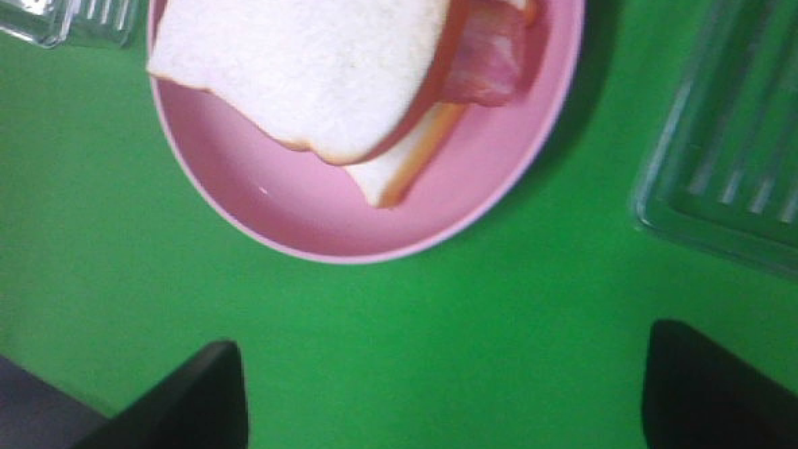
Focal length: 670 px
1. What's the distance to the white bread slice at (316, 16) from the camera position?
0.264 m
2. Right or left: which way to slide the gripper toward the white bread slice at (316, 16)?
left
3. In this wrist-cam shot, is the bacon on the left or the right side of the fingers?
right
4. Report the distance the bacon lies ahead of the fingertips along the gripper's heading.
0.167 m
